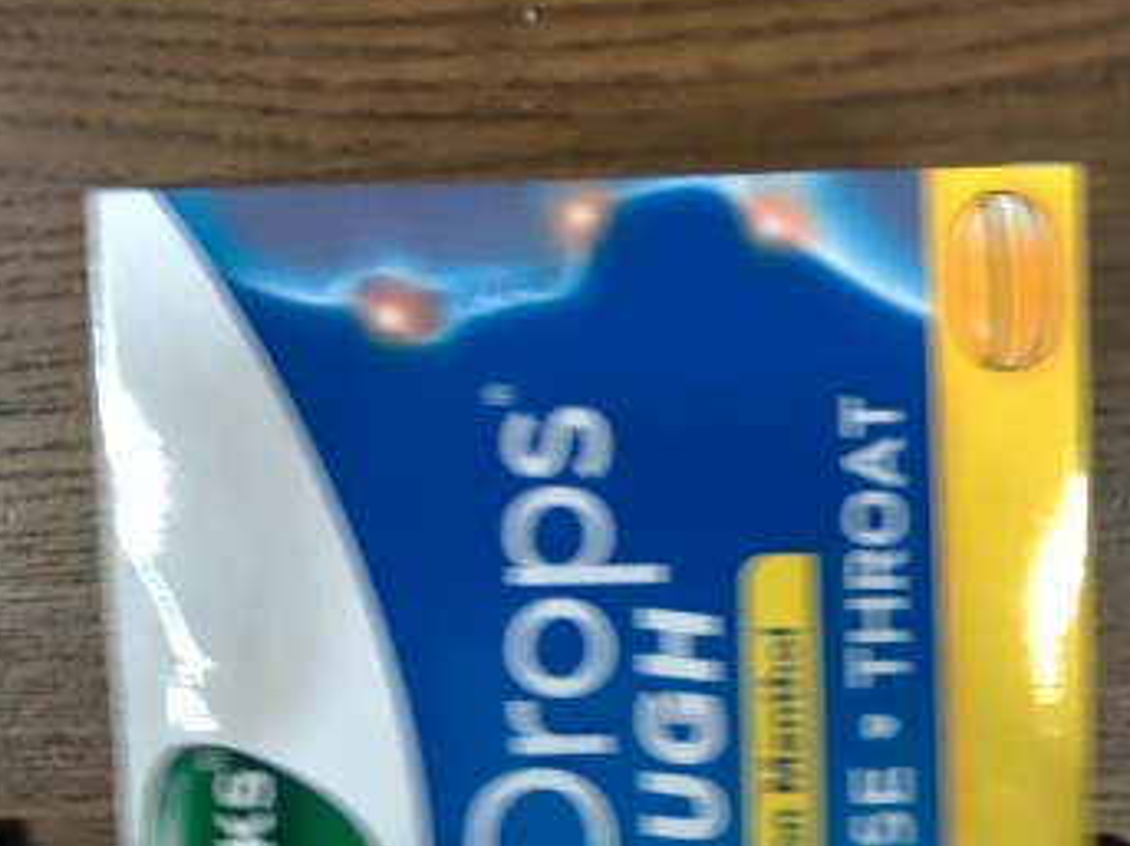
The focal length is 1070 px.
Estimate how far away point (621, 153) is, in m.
0.113
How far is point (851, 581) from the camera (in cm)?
7.8
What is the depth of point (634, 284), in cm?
7.9
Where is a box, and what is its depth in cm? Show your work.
Position in the image: (597, 554)
Opposite edges: (114, 642), (1089, 624)
Span in pixels = √((1089 - 114)² + (642 - 624)²) = 975 px
True span ≈ 7.3 cm
Distance from the camera = focal length × true span / span in pixels = 1070 × 7.3 / 975 = 8.0 cm
